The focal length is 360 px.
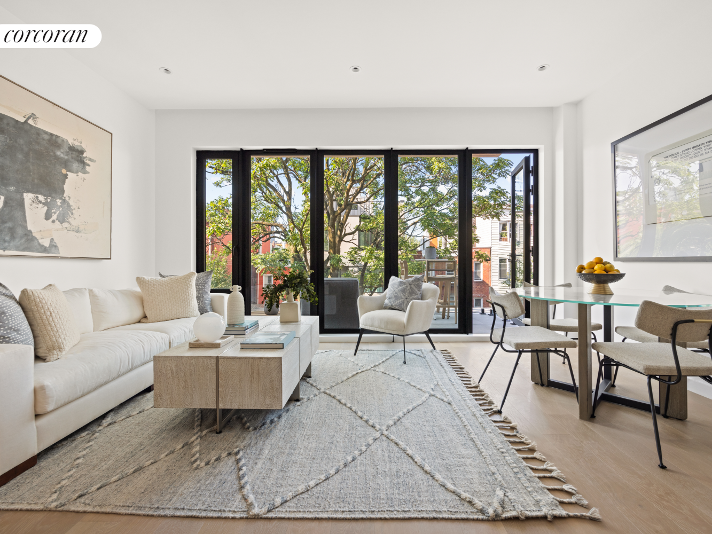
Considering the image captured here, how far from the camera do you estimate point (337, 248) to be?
4.36 meters

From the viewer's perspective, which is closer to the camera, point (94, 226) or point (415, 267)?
point (94, 226)

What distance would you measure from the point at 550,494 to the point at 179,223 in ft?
14.1

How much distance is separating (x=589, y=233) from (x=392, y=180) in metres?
2.24

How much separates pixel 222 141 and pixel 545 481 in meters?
4.35

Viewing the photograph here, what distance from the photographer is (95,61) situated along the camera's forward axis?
3.22 meters

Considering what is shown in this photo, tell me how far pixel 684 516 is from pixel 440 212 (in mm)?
3444

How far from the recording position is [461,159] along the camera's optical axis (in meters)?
4.32

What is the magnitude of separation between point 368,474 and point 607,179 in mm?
3607

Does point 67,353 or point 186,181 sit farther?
point 186,181

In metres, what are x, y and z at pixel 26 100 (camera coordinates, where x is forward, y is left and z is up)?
(2.67, 2.38, 1.21)

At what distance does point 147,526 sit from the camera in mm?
1271

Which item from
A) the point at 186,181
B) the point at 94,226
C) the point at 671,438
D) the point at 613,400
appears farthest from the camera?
the point at 186,181

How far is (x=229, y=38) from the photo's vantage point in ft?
9.39

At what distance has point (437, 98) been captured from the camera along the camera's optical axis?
3867 millimetres

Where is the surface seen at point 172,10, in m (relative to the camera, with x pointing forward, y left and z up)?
(2.55, 1.28, 1.80)

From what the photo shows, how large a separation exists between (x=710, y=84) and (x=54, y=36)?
4.75 m

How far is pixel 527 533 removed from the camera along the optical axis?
3.97 ft

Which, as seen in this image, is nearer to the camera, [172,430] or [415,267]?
[172,430]

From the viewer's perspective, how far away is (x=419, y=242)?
4330 mm

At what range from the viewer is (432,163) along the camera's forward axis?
4.36 m

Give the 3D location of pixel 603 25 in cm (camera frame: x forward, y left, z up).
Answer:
(263, -186, 181)

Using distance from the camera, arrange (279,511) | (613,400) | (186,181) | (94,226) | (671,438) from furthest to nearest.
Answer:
1. (186,181)
2. (94,226)
3. (613,400)
4. (671,438)
5. (279,511)
